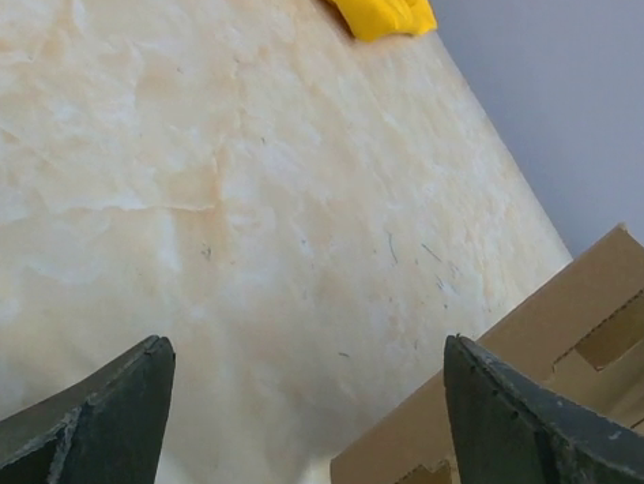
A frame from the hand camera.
* **left or right from the gripper to the plain brown corrugated-cardboard paper box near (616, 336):** Right
* **forward reach from fingertips to the plain brown corrugated-cardboard paper box:** 0.7 in
